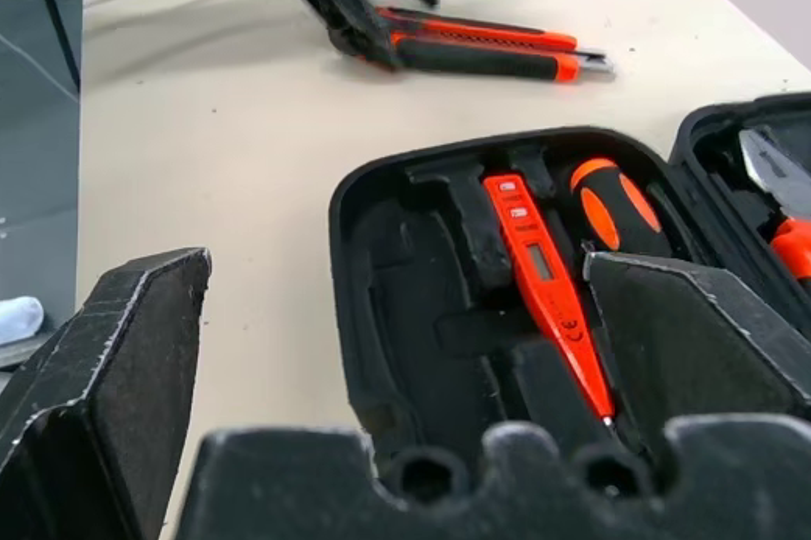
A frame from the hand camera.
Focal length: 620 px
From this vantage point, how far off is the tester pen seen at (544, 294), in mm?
Approximately 214 millimetres.
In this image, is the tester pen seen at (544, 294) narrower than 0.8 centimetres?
no
